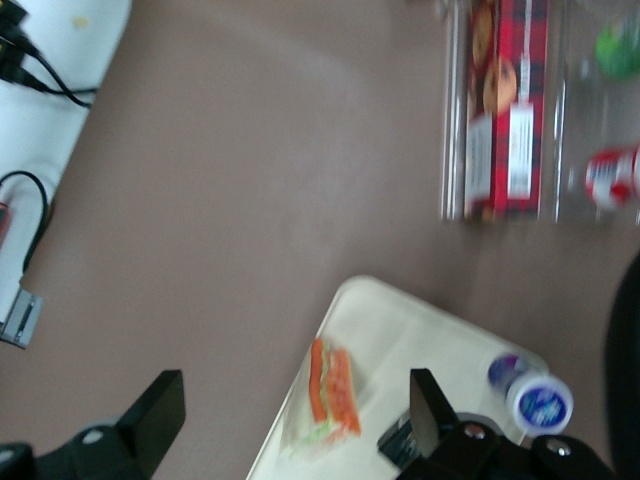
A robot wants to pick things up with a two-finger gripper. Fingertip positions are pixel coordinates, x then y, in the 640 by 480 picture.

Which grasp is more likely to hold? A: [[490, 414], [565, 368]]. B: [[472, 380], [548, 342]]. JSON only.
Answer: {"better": "A", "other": "slips"}

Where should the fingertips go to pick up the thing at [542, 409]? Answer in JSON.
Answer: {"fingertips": [[499, 416], [556, 366]]}

